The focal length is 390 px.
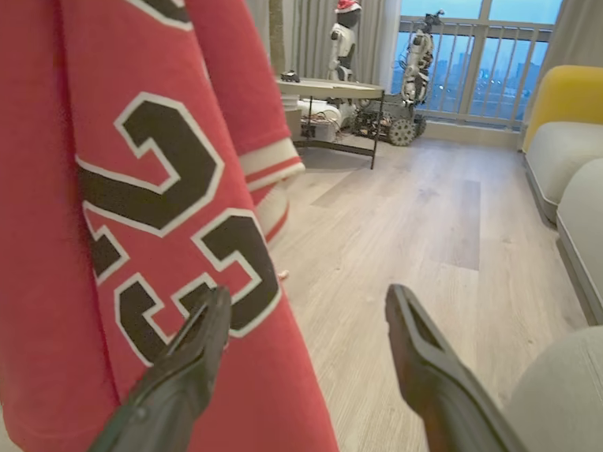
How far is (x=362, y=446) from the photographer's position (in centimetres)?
67.9

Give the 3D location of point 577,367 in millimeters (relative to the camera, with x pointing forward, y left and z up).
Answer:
(423, -302, -155)

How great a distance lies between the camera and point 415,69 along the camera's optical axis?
3203 millimetres

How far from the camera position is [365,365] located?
865 millimetres

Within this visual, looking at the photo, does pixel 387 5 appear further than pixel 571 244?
Yes

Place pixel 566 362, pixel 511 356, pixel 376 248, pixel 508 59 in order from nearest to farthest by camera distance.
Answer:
1. pixel 566 362
2. pixel 511 356
3. pixel 376 248
4. pixel 508 59

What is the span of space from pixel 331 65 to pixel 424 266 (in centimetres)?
252.8

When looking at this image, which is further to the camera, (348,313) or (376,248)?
(376,248)

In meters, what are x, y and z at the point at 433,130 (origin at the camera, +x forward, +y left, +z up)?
(3.671, -1.223, 0.875)

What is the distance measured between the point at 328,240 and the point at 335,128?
1932 millimetres

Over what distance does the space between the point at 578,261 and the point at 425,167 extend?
1472 mm

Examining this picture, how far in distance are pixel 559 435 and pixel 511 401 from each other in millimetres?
169

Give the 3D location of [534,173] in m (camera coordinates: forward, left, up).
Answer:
(2.125, -1.257, 0.278)

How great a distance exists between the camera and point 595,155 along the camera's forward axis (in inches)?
60.07

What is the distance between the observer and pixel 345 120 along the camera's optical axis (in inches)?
142.18

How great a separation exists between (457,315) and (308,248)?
1.760 ft

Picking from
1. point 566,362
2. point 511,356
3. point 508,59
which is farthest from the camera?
point 508,59

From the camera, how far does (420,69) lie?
3196 millimetres

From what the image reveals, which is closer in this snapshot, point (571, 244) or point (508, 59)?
point (571, 244)

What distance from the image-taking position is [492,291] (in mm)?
1195

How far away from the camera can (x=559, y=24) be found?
305.7cm

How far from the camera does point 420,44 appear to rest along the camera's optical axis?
314.5 centimetres

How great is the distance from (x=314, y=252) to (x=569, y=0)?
10.306ft
